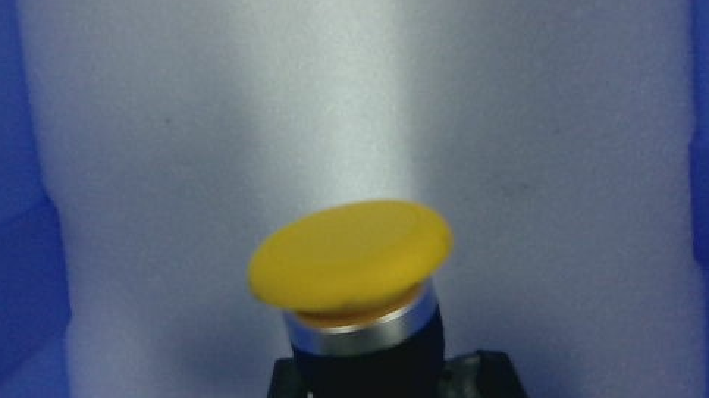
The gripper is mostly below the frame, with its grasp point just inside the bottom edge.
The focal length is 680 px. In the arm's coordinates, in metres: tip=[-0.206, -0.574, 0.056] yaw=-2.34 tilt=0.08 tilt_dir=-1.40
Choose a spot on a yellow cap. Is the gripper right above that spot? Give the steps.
Yellow cap: pixel (354, 257)
Going straight down, the gripper lands at: (389, 397)
Gap right in the picture ~ -0.008 m
Gap up in the picture ~ 0.037 m
Picture right, in the arm's axes = (cos(yaw), sin(yaw)) = (cos(-2.34), sin(-2.34)) = (-0.696, -0.718)
Picture up, in the arm's axes = (-sin(yaw), cos(yaw)) = (0.718, -0.696)
Move = gap right * picture right + gap up * picture up = -0.008 * (-0.696, -0.718) + 0.037 * (0.718, -0.696) = (0.032, -0.020) m
New position = tip + move = (-0.206, -0.574) + (0.032, -0.020) = (-0.174, -0.594) m
Length of the move = sqrt(0.032**2 + (-0.020)**2) = 0.038 m
Lined up (within 0.02 m)? 0.038 >= 0.02, so no
